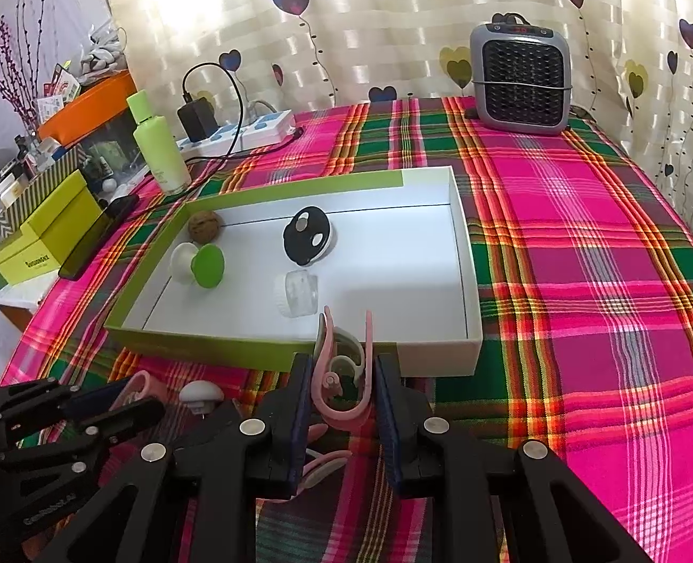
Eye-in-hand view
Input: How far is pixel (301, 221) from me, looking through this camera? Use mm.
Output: 229 mm
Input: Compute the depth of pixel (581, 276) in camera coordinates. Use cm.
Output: 17.6 cm
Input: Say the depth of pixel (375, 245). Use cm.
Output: 23.3 cm
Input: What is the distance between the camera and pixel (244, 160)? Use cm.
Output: 41.1 cm
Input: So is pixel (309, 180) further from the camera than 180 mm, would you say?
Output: Yes
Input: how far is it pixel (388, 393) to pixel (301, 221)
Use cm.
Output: 16.1 cm
